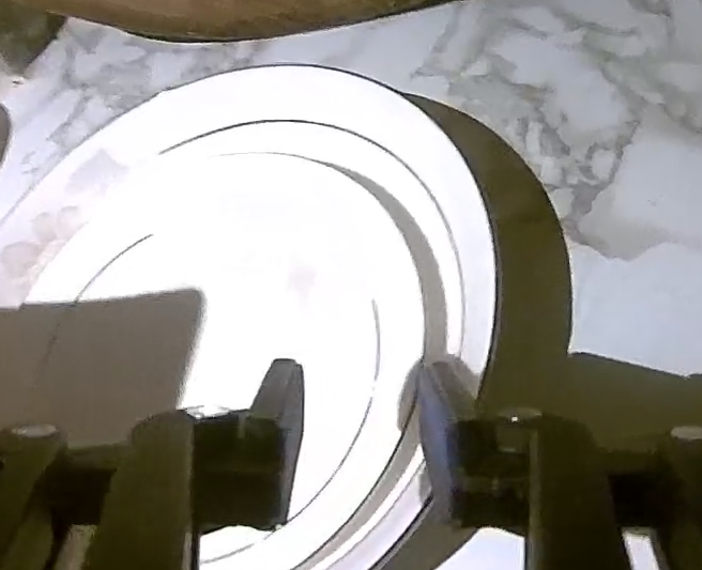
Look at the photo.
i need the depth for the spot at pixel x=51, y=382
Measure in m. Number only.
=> 0.266
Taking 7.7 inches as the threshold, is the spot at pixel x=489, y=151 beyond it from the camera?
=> Yes.
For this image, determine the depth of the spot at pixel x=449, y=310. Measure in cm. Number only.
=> 20.7
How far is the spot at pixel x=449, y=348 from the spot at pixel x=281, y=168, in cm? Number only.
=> 10.0
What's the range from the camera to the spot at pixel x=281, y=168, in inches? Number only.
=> 10.6
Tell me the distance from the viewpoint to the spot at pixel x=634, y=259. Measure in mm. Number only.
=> 224
